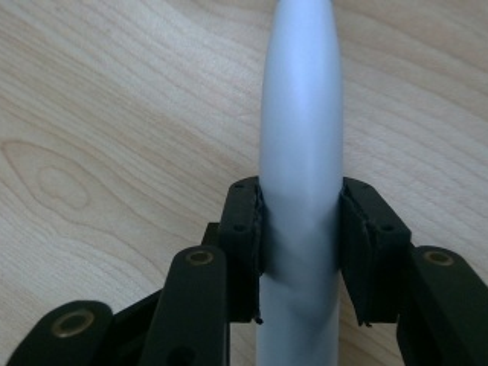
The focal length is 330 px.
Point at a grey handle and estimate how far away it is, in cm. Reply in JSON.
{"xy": [301, 115], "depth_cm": 8.7}
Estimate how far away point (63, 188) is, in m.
0.13
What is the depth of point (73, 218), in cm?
13.2
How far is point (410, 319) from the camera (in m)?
0.07
